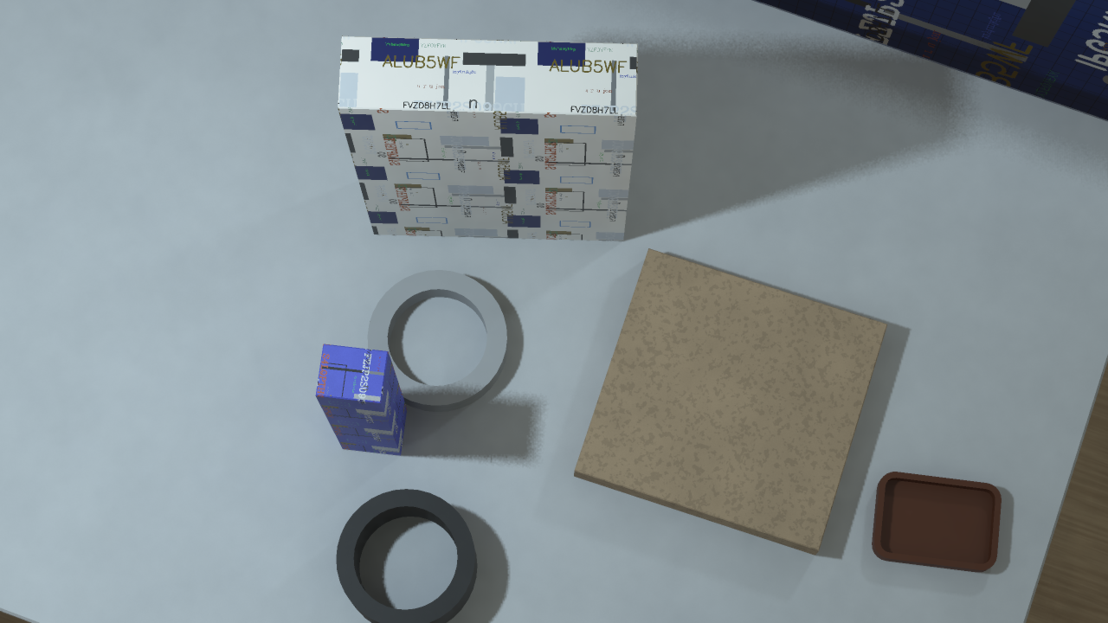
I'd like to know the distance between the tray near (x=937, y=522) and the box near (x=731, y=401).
Around 0.18 metres
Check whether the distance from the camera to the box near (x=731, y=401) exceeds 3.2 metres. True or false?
False
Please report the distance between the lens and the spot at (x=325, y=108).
Around 1.73 metres
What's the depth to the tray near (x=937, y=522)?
Around 1.64 metres
